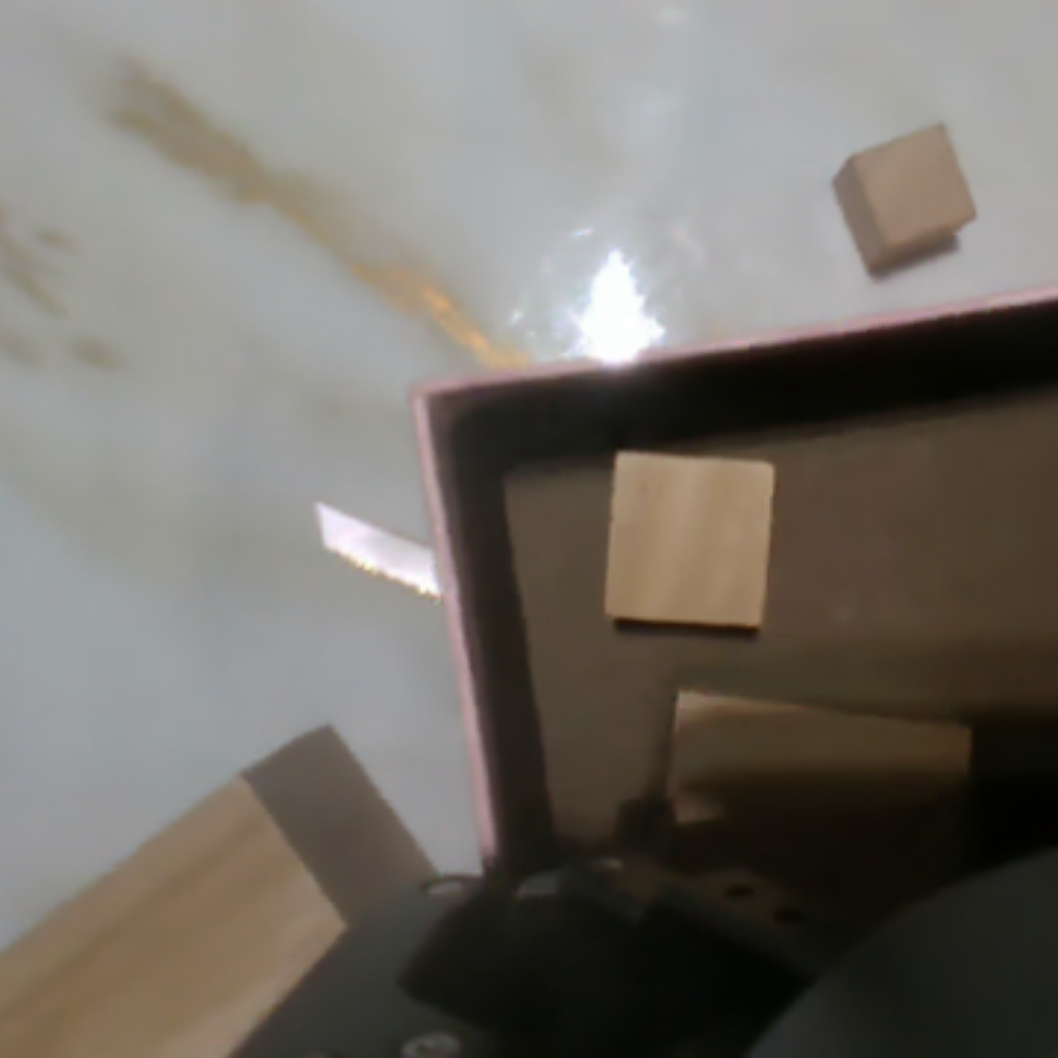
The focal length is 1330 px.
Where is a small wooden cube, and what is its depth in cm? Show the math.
Location: (692, 504)
Edge pixels: (683, 621), (695, 459)
Apparent span = √((695 − 683)² + (621 − 459)²) = 162 px
Physical span ≈ 2.9 cm
Depth = focal length × physical span ÷ apparent span = 1330 × 2.9 ÷ 162 = 23.8 cm
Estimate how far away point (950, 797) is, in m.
0.254
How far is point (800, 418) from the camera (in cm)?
27.0
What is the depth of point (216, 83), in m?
0.274
